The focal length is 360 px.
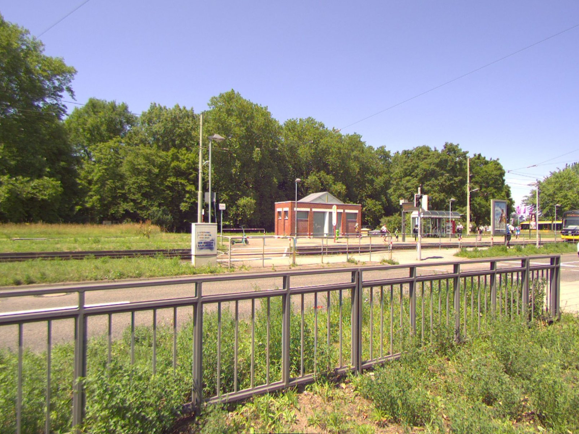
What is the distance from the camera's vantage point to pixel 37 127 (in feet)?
131

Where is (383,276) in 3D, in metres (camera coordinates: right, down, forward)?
(2.75, 1.69, 10.48)

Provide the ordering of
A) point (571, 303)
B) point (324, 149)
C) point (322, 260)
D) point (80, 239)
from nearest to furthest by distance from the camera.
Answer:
point (571, 303) < point (322, 260) < point (80, 239) < point (324, 149)

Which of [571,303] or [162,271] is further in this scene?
[162,271]

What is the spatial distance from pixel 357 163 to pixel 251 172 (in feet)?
85.9

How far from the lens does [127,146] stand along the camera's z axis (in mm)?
50081

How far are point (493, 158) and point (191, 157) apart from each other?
6074 centimetres

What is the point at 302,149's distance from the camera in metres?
66.8

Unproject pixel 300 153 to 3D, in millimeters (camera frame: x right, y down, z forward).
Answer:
(2075, -11718, 68537)

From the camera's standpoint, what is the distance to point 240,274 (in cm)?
1105

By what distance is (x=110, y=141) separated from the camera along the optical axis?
56980mm

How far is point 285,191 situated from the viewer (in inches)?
2709

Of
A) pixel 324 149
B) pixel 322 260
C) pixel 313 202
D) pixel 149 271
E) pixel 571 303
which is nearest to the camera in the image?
pixel 571 303

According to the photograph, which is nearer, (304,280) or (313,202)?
(304,280)

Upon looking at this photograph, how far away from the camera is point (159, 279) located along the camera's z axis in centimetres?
1000

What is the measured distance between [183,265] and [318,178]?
59.8 m

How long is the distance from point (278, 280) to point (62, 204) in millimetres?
42413

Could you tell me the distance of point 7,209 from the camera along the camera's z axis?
113ft

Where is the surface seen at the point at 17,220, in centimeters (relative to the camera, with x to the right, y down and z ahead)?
(-2776, 38, 3608)

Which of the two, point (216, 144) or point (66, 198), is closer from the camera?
point (66, 198)

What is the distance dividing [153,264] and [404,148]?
64.6m

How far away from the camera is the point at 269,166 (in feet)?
203

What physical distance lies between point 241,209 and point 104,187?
62.8ft
